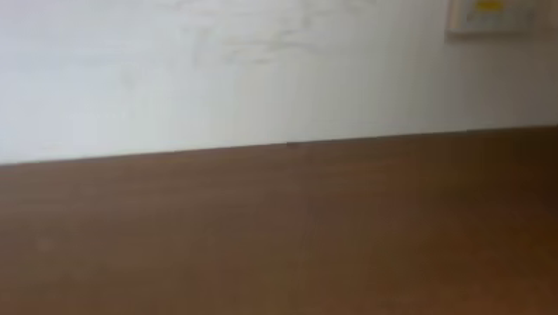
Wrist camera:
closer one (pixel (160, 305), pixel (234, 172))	pixel (160, 305)
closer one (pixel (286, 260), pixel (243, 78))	pixel (286, 260)
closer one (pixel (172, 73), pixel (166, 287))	pixel (166, 287)
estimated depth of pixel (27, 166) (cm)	59.2
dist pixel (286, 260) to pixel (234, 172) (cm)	18.9
